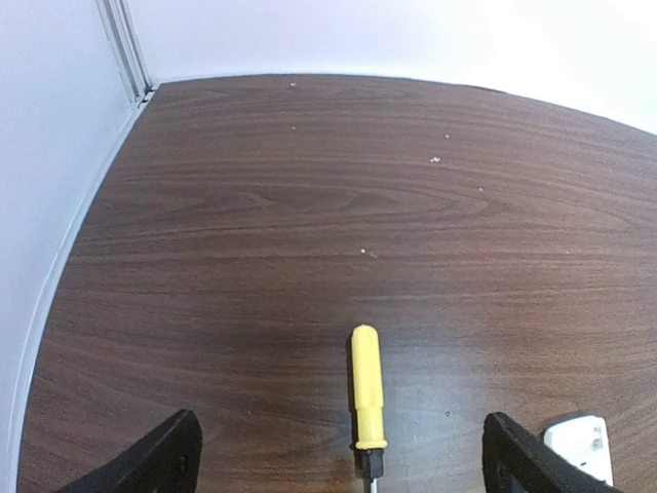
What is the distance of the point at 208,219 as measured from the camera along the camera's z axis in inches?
11.40

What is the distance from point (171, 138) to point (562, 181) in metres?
0.457

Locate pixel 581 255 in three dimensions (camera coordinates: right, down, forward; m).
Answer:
(0.243, -0.001, 0.285)

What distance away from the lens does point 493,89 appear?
44.4 centimetres

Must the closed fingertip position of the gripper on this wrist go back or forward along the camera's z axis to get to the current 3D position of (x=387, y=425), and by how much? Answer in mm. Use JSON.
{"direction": "forward", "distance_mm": 112}

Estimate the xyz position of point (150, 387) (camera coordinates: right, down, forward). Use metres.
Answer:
(-0.132, 0.093, 0.209)

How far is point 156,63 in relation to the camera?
1.405ft

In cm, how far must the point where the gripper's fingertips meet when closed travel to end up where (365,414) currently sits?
11.3

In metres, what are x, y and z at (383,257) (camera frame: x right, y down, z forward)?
(0.037, 0.001, 0.274)

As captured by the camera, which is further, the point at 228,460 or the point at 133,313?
the point at 133,313

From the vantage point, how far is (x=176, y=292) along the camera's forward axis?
9.85 inches

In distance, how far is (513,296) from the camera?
0.259m

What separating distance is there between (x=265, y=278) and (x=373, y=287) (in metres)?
0.082

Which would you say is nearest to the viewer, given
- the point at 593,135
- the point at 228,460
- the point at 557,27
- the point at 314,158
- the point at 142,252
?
the point at 228,460

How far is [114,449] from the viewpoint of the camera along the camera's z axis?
18.1cm

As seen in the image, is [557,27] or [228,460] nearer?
[228,460]

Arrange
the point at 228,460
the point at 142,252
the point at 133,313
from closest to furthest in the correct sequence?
the point at 228,460 < the point at 133,313 < the point at 142,252

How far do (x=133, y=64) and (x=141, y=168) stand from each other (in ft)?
0.768

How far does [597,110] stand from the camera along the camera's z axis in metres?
0.468

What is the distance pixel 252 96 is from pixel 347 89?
0.123 metres

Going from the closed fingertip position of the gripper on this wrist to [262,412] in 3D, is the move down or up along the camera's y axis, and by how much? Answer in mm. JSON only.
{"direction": "down", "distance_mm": 49}

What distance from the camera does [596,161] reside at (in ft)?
1.221

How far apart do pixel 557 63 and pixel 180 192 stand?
1.877ft

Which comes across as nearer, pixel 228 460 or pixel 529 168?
pixel 228 460

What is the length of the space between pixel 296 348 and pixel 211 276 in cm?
8.9

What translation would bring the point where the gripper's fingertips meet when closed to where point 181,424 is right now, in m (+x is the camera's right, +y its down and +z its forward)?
(-0.045, -0.006, -0.010)

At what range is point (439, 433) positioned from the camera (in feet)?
0.662
